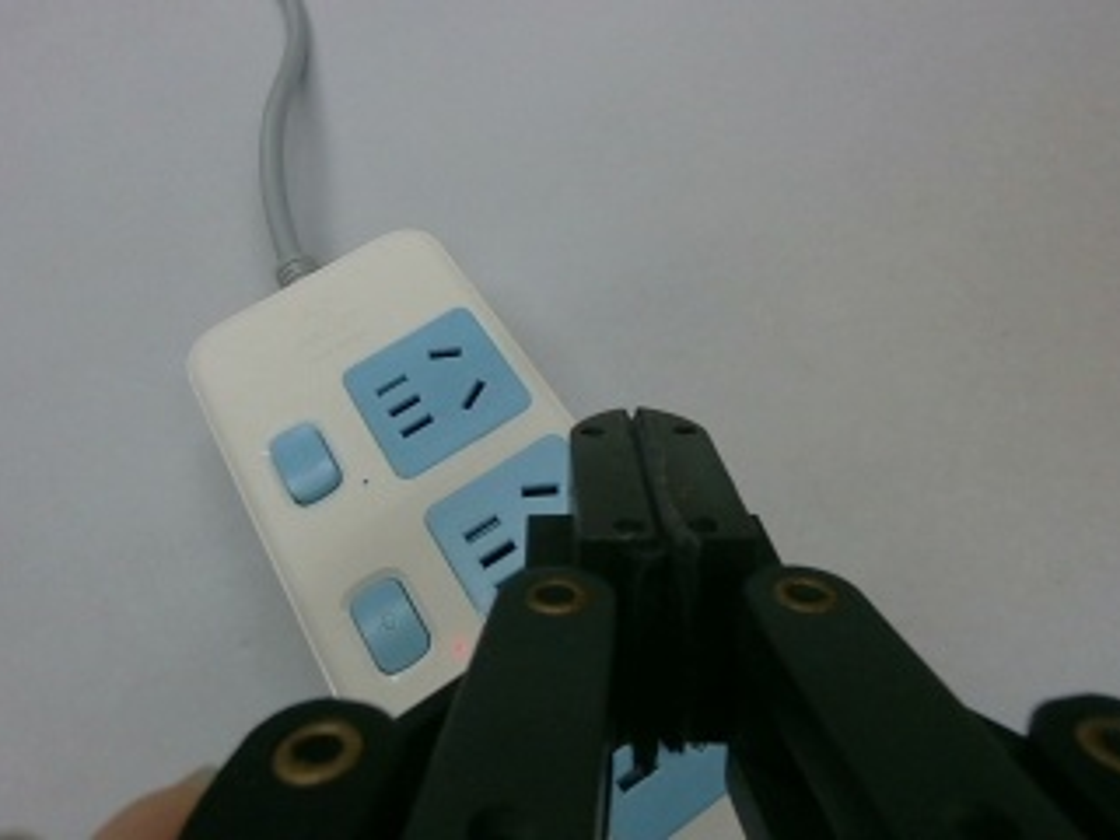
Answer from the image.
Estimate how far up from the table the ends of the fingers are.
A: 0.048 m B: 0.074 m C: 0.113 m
B: 0.074 m

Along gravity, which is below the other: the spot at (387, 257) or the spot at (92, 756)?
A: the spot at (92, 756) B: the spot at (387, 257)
A: the spot at (92, 756)

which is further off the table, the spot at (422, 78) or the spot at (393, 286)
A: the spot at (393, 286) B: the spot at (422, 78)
A: the spot at (393, 286)

